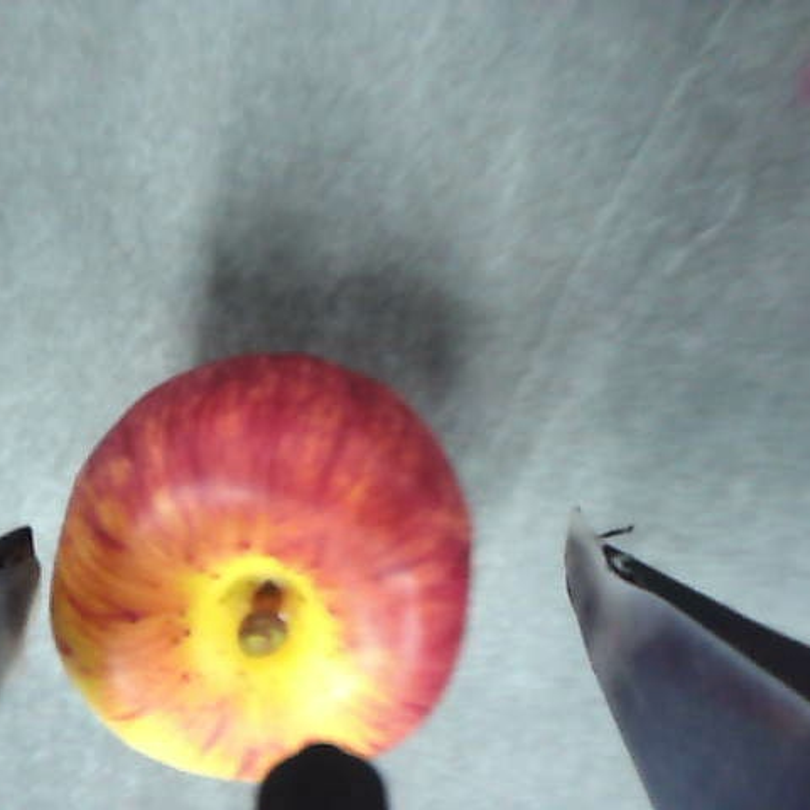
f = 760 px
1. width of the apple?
0.063 m.
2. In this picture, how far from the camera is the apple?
0.112 m.
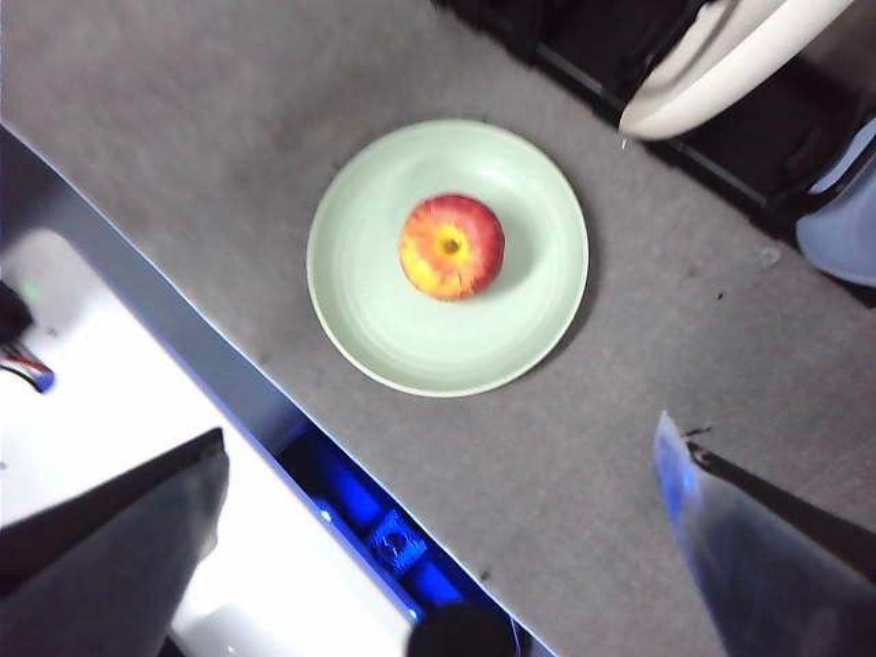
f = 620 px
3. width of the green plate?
0.197 m.
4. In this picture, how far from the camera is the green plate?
0.438 m.
